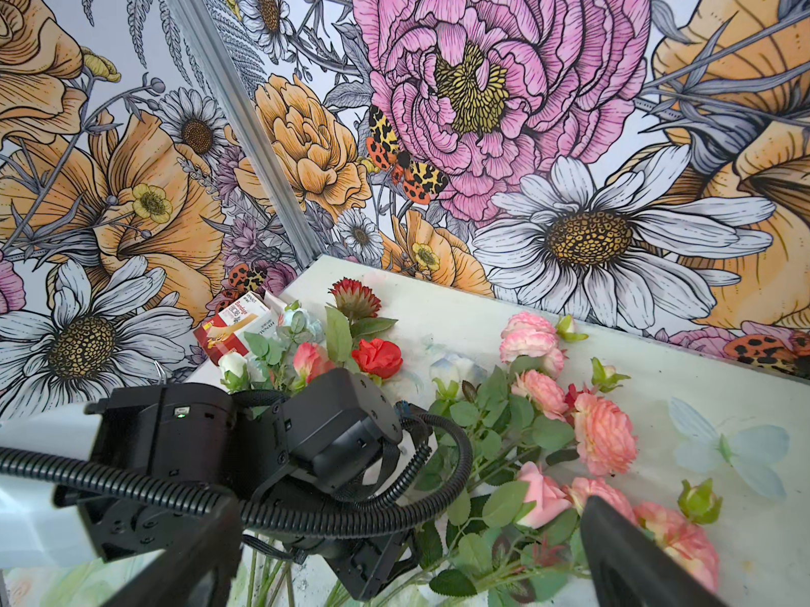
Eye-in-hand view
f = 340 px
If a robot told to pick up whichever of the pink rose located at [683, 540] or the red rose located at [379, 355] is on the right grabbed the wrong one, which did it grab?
The red rose.

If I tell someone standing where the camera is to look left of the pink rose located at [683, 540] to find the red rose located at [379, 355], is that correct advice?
Yes.

